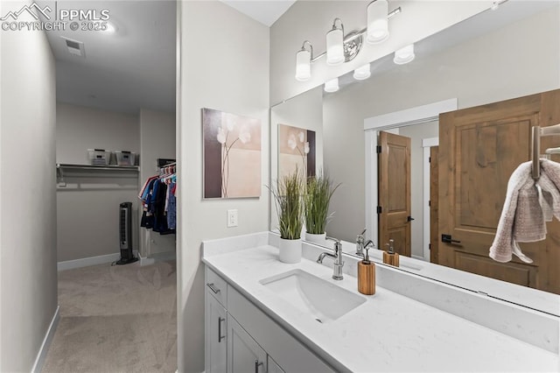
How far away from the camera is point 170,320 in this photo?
2.33 meters

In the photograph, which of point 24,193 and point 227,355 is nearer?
point 227,355

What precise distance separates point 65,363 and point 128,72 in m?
2.74

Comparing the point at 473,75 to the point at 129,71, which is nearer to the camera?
the point at 473,75

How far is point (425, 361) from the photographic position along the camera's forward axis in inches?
25.9

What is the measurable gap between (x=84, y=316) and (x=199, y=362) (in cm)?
168

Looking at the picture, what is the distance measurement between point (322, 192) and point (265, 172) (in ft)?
1.87

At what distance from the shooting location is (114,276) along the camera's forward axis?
3426 millimetres

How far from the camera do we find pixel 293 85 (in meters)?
1.68

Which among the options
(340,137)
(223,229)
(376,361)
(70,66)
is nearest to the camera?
(376,361)

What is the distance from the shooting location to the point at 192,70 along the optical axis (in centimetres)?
151

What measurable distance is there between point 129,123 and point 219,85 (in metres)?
3.41

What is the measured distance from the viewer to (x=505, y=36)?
81cm

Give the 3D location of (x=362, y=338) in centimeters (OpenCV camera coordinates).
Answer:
(26, 48, 75)

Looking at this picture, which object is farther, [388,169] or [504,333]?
[388,169]

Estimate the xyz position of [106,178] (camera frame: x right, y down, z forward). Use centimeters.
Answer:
(-290, -14, 398)

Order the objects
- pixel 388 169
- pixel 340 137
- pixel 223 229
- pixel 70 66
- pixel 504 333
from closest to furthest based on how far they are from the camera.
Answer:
pixel 504 333 < pixel 388 169 < pixel 340 137 < pixel 223 229 < pixel 70 66

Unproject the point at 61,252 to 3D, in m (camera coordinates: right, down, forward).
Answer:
(-3.32, 1.01, 3.62)

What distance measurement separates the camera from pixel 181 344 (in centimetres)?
151

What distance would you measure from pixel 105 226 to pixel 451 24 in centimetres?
490

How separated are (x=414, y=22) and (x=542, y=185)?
83 centimetres

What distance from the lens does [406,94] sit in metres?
1.10

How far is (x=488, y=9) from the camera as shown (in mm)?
849
